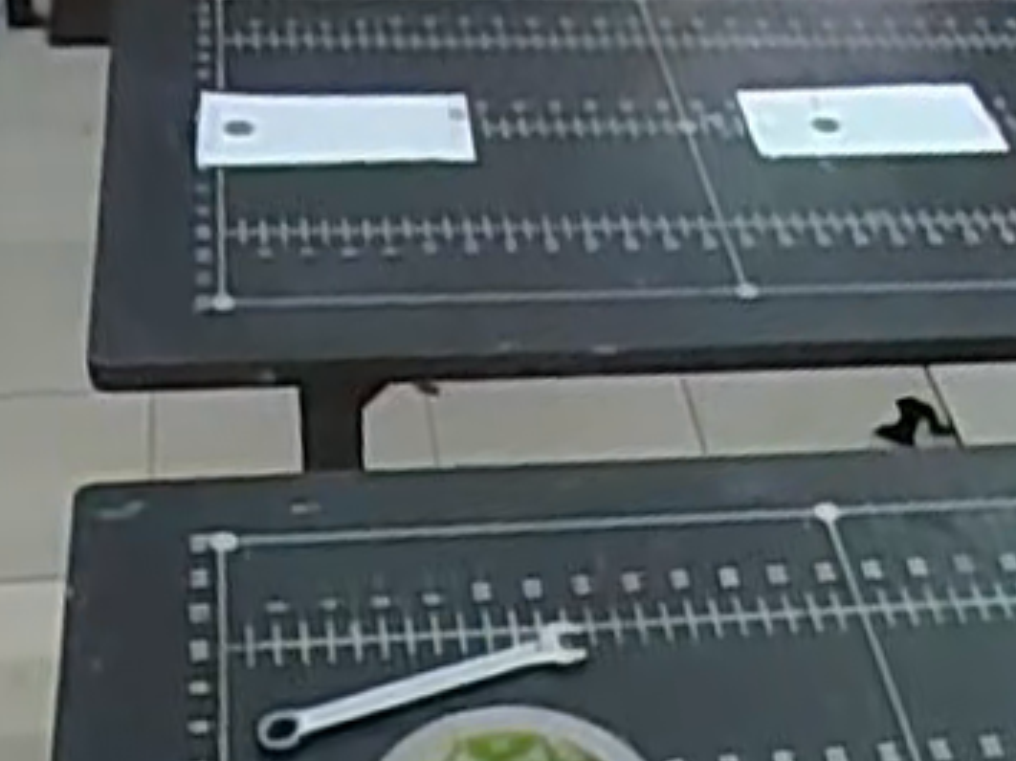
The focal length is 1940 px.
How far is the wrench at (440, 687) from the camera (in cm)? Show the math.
Opposite edges: (257, 738), (584, 640)
True size parallel to the image plane ≈ 12.6 cm
Size in the image = √((584 − 257)² + (738 − 640)²) = 341 px
Depth = focal length × true size ÷ size in the image = 1940 × 12.6 ÷ 341 = 71.7 cm
